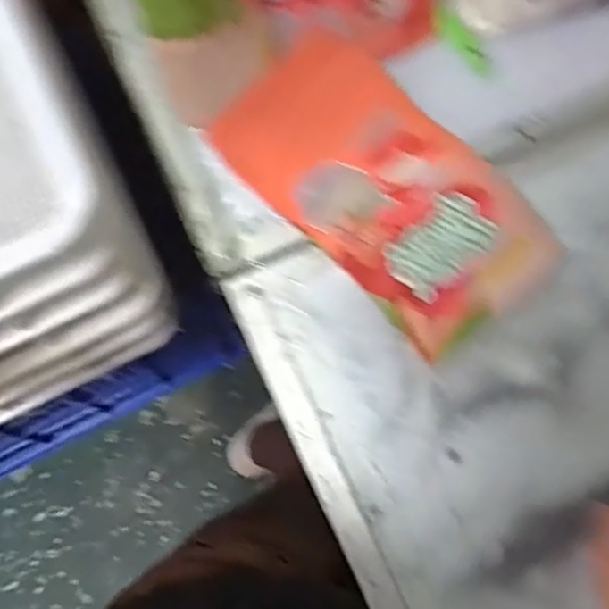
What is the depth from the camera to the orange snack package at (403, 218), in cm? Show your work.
Opposite edges: (266, 72), (504, 308)
Real size across the line of sight ≈ 30.1 cm
Size in the image = √((504 - 266)² + (308 - 72)²) = 335 px
Focal length ≈ 650 px
Depth = focal length × real size / size in the image = 650 × 30.1 / 335 = 58.4 cm
